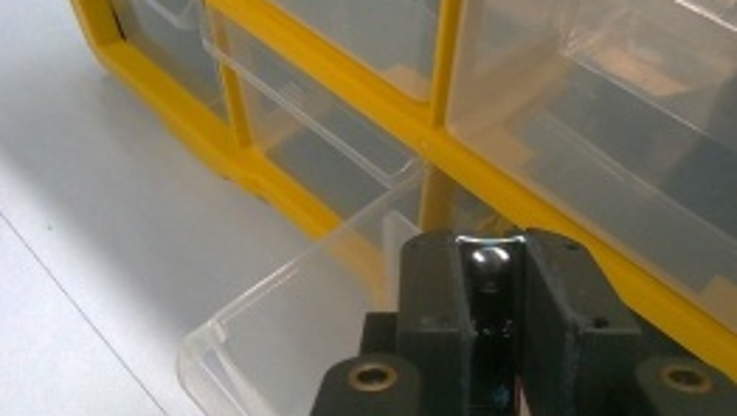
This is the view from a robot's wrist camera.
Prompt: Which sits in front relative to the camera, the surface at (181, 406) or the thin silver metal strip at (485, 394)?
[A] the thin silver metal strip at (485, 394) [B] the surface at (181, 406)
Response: A

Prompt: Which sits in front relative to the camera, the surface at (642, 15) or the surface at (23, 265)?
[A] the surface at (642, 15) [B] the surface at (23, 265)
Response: A

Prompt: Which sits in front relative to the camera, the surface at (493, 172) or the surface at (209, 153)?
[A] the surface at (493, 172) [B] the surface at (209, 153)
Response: A

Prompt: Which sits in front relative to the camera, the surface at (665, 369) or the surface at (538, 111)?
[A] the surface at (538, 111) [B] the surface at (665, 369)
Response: B

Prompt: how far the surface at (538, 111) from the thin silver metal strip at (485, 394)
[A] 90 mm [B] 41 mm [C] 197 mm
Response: A

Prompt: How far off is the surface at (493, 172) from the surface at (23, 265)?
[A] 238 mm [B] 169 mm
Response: A

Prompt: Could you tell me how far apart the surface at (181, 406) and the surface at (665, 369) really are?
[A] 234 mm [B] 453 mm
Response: A

